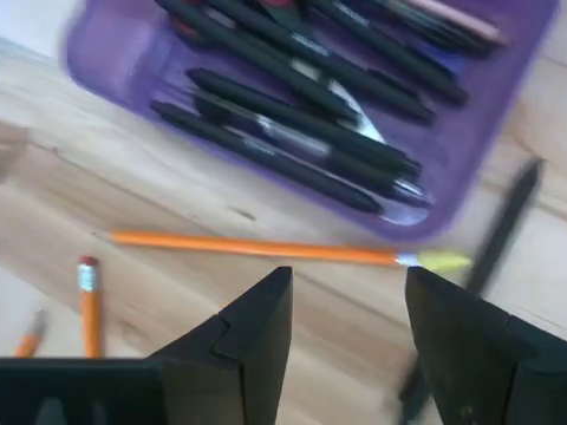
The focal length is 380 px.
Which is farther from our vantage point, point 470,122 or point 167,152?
point 167,152

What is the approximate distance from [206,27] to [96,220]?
0.128 m

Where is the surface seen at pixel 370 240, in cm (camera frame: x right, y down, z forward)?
(4.4, 1.4, 19.2)

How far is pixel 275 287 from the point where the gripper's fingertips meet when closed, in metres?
0.028

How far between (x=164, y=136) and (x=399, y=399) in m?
0.190

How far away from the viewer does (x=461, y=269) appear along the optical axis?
17.9 centimetres

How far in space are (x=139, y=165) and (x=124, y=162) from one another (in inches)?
0.42

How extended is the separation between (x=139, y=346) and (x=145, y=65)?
163 millimetres

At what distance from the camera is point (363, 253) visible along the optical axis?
187mm

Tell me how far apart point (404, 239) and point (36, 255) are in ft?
0.709

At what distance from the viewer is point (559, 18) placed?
18.4 centimetres

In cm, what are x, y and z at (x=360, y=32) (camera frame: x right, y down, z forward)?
(4.1, -9.4, 19.7)

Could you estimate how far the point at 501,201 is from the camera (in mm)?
178

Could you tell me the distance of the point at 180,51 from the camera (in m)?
0.234

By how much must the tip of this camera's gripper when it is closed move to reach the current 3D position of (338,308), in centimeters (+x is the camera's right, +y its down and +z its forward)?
(0.8, 2.9, 8.4)

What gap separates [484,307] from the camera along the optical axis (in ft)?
0.247

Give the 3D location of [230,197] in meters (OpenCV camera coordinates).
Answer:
(-0.028, -0.008, 0.216)

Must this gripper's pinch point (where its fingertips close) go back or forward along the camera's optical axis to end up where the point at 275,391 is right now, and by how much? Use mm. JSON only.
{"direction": "back", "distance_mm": 25}

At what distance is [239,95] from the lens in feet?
0.684

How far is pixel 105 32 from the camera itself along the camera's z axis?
222 mm

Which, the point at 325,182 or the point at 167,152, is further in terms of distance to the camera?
the point at 167,152

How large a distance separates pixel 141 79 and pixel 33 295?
143mm

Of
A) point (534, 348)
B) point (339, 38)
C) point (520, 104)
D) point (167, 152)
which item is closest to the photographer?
point (534, 348)

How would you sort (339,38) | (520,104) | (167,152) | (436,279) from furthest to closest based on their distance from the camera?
1. (167,152)
2. (339,38)
3. (520,104)
4. (436,279)

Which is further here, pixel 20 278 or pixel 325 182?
pixel 20 278

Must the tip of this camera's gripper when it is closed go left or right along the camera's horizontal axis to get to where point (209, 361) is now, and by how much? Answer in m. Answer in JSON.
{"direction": "left", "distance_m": 0.031}

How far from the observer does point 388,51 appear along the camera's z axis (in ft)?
0.633
